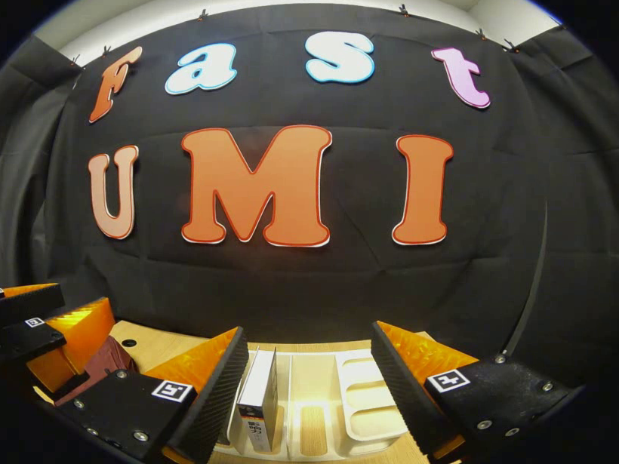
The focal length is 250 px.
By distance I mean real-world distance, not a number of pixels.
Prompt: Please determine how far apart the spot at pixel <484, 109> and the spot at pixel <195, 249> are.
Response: 35.0 in.

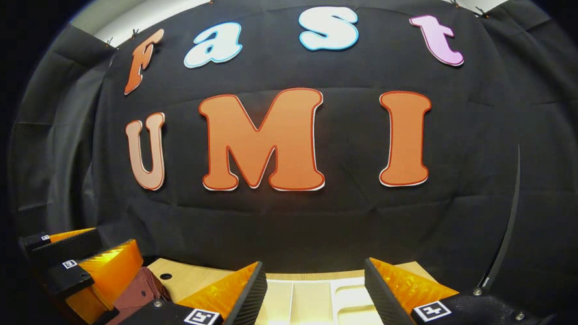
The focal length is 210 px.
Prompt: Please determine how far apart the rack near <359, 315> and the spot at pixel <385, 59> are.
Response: 27.1 in.

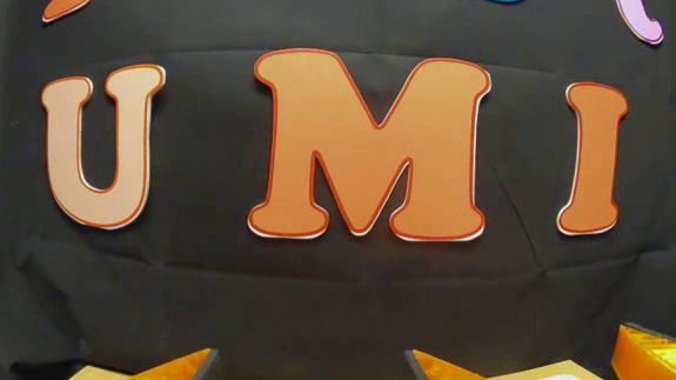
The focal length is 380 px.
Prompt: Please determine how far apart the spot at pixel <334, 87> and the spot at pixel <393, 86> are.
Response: 3.7 in.

